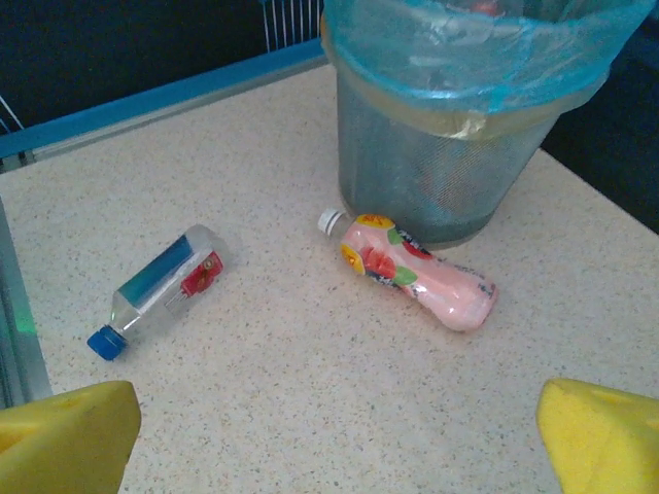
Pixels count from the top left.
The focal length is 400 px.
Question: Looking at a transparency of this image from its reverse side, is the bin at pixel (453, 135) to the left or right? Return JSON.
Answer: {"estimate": "left"}

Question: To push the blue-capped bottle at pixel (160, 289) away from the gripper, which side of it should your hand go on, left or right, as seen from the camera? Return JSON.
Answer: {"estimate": "right"}

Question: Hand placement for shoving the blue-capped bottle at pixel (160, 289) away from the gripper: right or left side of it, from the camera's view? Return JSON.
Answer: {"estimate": "right"}

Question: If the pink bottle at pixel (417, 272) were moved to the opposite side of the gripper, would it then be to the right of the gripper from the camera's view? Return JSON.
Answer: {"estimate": "no"}

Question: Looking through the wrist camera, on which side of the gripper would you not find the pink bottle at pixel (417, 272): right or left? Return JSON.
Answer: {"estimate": "left"}

